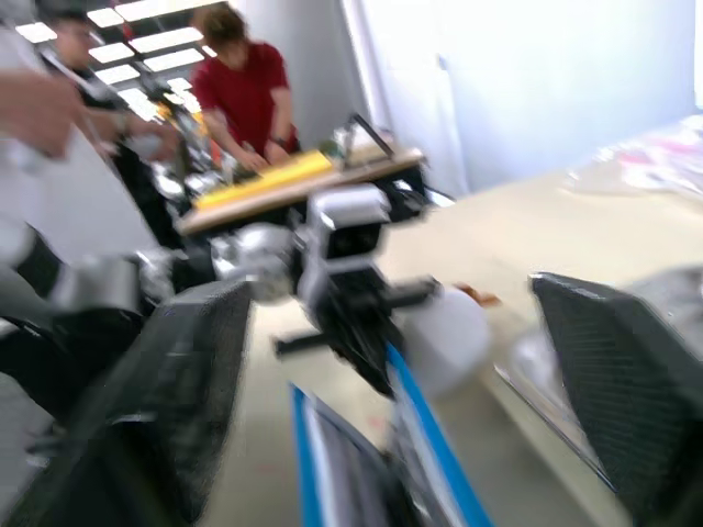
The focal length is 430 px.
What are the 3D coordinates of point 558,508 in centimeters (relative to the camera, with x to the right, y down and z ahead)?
(10.1, 12.1, 20.6)

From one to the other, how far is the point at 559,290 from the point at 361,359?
0.176 meters

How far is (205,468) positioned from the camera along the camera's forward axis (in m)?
0.068

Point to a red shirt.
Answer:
(254,93)

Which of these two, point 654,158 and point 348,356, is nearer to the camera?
point 348,356

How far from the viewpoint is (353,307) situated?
0.278 metres

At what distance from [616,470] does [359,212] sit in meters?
0.217

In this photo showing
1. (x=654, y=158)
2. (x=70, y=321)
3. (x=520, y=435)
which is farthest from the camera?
(x=654, y=158)

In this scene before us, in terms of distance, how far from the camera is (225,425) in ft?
0.251

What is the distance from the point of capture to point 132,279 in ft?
1.203

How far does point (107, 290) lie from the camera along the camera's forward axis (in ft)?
1.147

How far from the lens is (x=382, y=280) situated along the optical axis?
29.6 centimetres

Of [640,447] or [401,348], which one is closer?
[640,447]

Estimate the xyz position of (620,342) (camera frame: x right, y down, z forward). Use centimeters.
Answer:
(4.4, 1.3, 6.9)

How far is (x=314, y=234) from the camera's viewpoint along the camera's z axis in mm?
298

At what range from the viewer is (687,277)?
321mm

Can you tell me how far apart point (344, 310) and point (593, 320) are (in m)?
0.210
